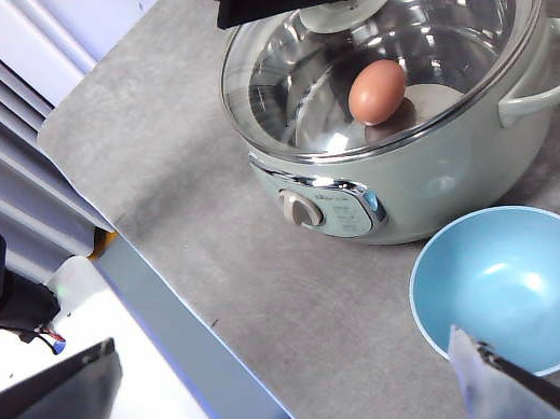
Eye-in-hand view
Q1. Would the gripper have to move left or right to meet the plate at (515, 285)?
A1. Right.

Q2. Which way must you shift to be aligned with the brown egg at (378, 92): left or right?
A2. Right.

Q3. What lateral and vertical jog brings the TCP onto the line toward the lid at (295, 74)?
A3. 5mm to the right, 67mm up.

Q4. fingertips to the steamer at (422, 184) under 100mm? (Y/N)
A4. N.

